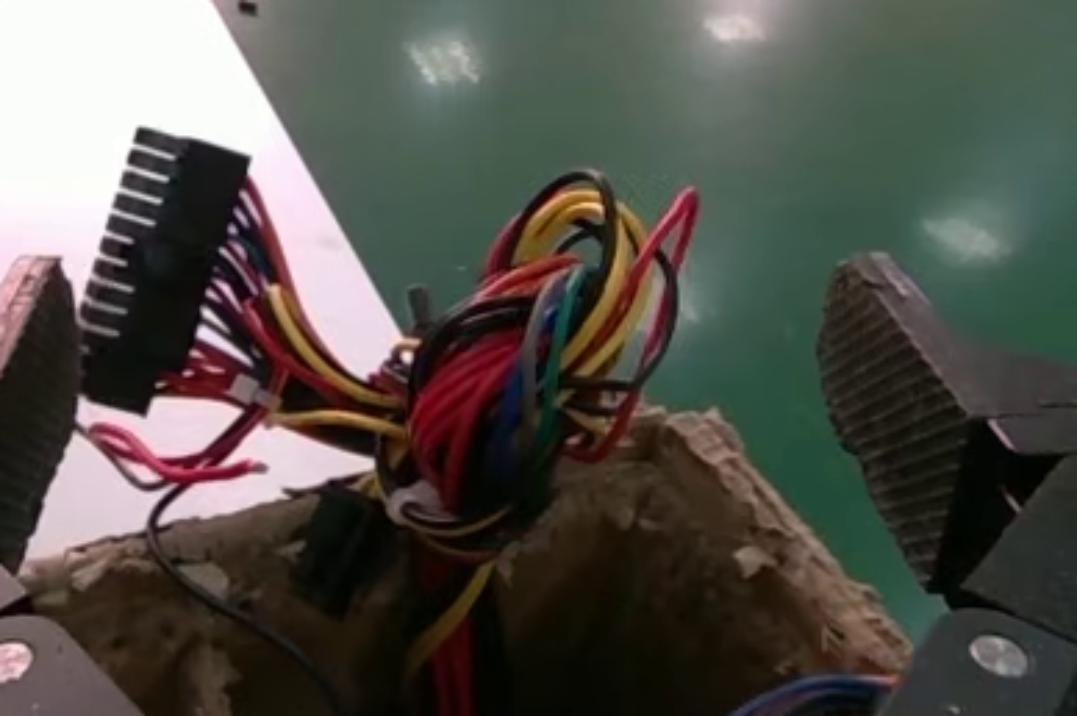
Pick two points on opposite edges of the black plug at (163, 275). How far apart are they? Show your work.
Actual size ≈ 2.1 cm
Opposite edges: (97, 255), (208, 290)
Size in the image = √((208 - 97)² + (290 - 255)²) = 116 px
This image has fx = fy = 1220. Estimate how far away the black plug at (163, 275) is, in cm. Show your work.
Distance = focal length × actual size / size in the image = 1220 × 2.1 / 116 = 22.1 cm
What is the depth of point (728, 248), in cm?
194.6
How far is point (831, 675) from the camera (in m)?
0.190
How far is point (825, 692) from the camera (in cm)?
18.6
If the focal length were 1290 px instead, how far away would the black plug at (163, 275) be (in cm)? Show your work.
Distance = focal length × actual size / size in the image = 1290 × 2.1 / 116 = 23.4 cm
